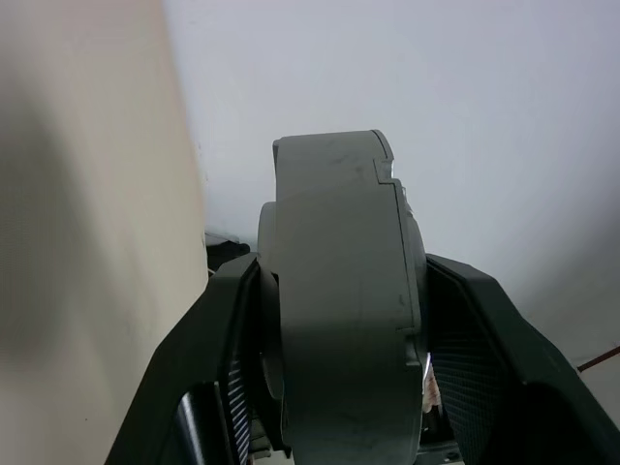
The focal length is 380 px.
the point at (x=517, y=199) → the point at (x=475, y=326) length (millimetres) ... 912
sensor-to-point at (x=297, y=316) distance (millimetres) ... 76
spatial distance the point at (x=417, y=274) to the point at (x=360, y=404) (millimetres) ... 30
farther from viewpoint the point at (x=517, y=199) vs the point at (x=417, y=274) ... point at (x=517, y=199)
